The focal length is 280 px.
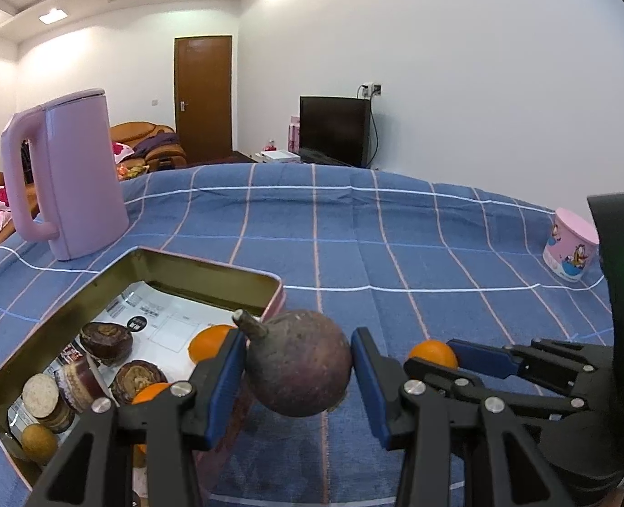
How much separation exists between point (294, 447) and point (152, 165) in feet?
10.491

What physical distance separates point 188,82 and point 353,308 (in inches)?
172.95

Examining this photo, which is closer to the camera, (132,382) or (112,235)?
(132,382)

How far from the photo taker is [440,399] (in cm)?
6.9

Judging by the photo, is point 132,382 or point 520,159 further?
point 520,159

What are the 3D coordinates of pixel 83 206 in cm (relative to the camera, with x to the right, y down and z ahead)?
(-28.9, -6.3, 26.2)

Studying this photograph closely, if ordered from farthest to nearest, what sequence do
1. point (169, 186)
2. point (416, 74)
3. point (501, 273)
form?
1. point (416, 74)
2. point (169, 186)
3. point (501, 273)

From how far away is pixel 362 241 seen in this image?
33.8 cm

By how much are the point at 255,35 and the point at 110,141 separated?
11.882 ft

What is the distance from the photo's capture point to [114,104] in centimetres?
278.0

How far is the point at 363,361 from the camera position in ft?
0.318

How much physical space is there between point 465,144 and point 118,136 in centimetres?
374.3

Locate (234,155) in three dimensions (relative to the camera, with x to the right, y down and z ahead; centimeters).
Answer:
(-122.5, -158.6, 416.1)

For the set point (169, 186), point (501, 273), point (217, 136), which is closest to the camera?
point (501, 273)

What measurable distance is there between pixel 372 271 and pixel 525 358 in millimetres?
181

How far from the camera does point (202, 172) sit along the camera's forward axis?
387 millimetres

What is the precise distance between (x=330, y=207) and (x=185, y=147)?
417.3 cm

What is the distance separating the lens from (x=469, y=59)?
2.895 ft

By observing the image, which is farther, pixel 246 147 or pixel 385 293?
pixel 246 147

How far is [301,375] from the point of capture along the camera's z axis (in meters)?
0.096

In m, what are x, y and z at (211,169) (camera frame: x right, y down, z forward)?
(-0.151, -0.128, 0.390)

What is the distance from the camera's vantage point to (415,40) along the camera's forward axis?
108.2 centimetres

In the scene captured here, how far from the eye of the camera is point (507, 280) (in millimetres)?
285
